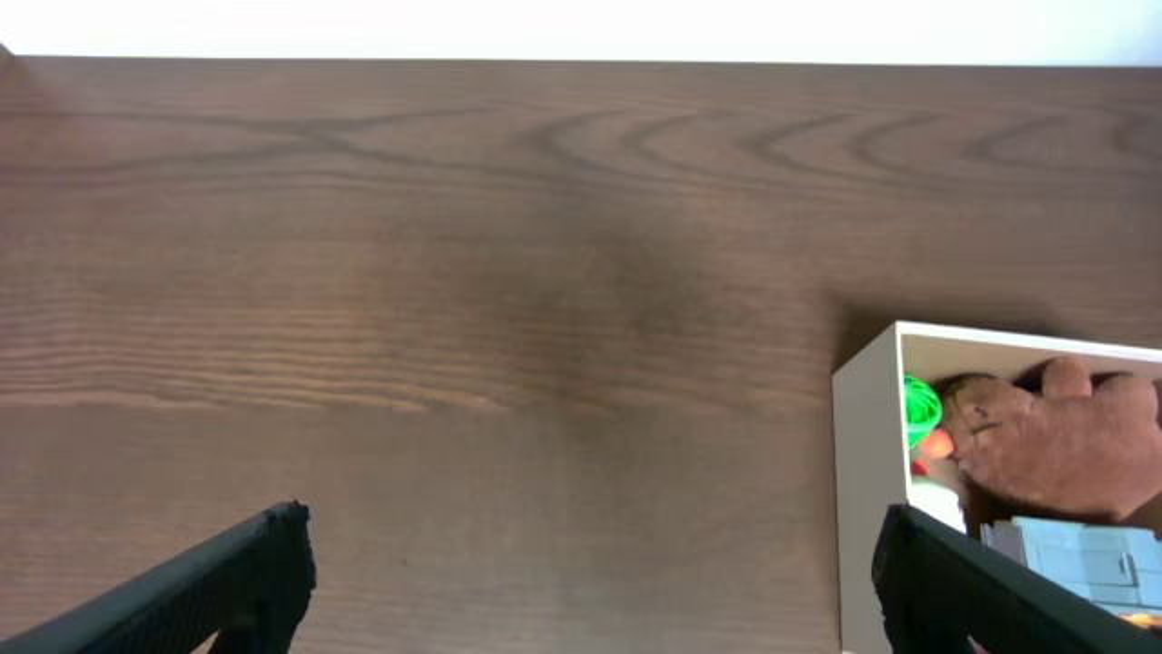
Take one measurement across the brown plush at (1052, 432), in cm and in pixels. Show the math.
Actual size ≈ 9.1 cm
Opposite edges: (1052, 360), (1052, 511)
Apparent size = 511 - 360 = 151 px
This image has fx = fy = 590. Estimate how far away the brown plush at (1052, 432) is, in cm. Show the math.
Depth = focal length * actual size / apparent size = 590 * 9.1 / 151 = 35.6 cm
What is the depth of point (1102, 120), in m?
0.537
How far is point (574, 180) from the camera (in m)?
0.516
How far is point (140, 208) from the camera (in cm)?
51.0
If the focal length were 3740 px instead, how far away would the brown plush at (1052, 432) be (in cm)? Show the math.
Depth = focal length * actual size / apparent size = 3740 * 9.1 / 151 = 225.4 cm
